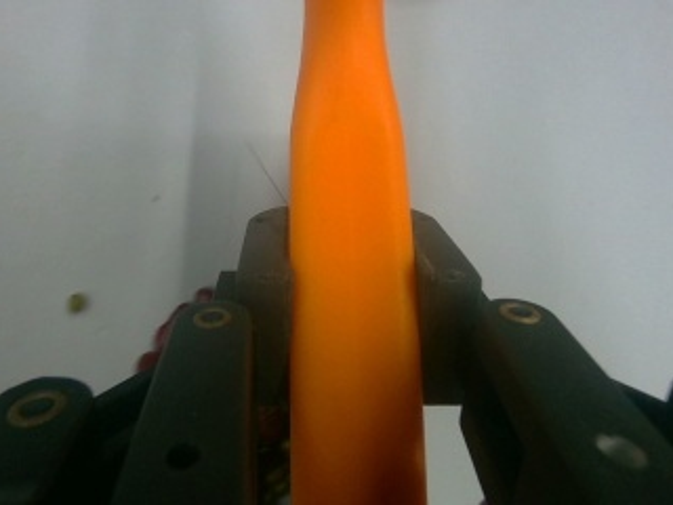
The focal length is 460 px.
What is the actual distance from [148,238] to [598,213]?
0.177m

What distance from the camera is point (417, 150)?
0.170 metres

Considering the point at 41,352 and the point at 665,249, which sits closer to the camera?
the point at 41,352

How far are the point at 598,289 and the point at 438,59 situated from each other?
111mm

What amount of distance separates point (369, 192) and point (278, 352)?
0.031 m

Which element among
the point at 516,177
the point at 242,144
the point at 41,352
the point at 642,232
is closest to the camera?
the point at 41,352

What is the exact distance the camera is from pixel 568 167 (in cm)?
19.6

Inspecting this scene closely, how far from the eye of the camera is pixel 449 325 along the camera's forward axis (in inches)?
3.08

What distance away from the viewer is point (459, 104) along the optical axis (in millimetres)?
182

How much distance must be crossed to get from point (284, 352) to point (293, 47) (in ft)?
0.398

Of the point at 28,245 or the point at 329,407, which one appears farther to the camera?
the point at 28,245

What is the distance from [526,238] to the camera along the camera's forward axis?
0.181 meters

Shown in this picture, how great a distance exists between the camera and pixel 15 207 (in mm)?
118

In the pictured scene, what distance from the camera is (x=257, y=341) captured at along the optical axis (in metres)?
0.076

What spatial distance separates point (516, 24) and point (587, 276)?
0.365 feet

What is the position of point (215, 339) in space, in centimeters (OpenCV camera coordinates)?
(-1.8, 1.3, 6.6)

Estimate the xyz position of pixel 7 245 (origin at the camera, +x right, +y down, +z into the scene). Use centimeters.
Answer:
(-8.8, -0.2, 11.6)

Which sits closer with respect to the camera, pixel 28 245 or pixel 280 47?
pixel 28 245

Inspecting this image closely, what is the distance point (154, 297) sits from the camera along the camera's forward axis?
4.99 inches

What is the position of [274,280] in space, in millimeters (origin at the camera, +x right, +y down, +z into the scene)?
(-10, 5, 76)

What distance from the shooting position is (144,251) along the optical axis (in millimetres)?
128

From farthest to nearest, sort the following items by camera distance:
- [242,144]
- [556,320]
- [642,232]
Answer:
[642,232] → [242,144] → [556,320]

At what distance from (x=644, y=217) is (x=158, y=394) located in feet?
0.720
